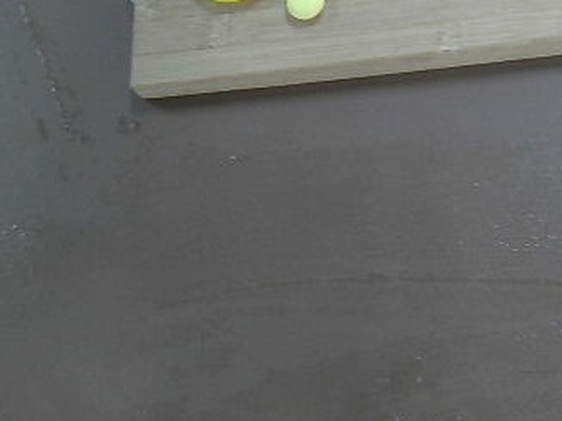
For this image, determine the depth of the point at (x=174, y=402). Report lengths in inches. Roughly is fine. 17
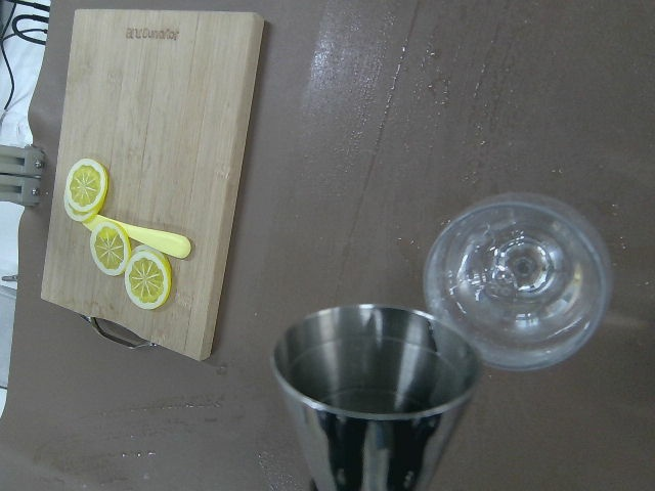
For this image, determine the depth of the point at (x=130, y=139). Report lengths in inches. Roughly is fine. 19
